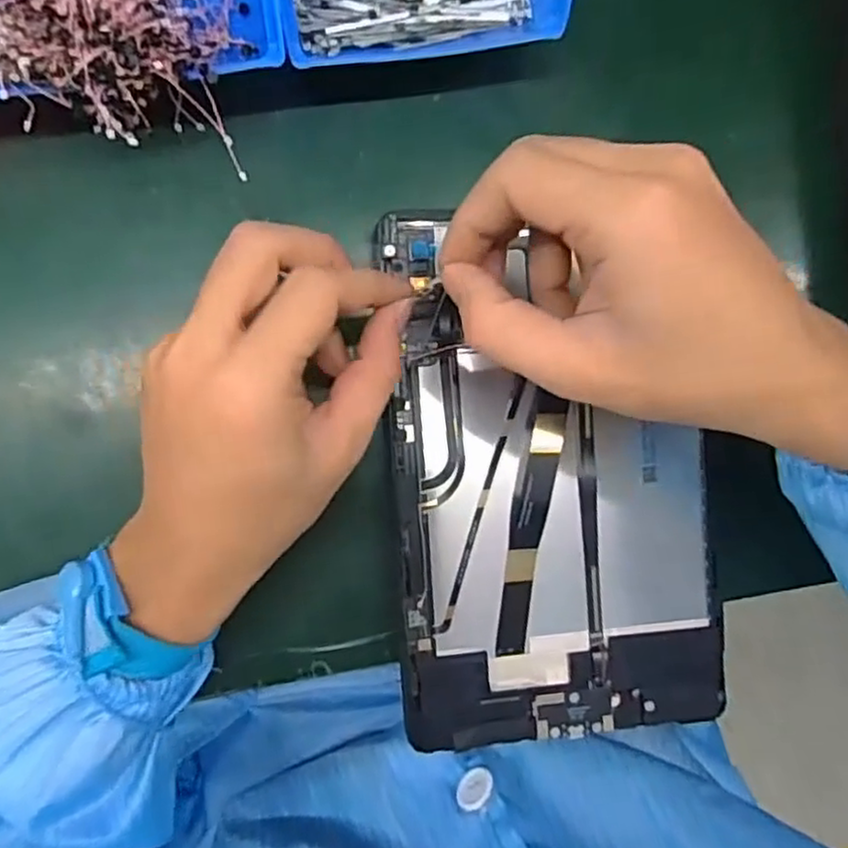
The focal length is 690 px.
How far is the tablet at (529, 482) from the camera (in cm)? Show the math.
Edge pixels: (447, 211), (483, 746)
True size ≈ 24.5 cm
Size in pixels = sqrt((483 - 447)^2 + (746 - 211)^2) = 536 px
Depth = focal length * true size / size in pixels = 690 * 24.5 / 536 = 31.5 cm
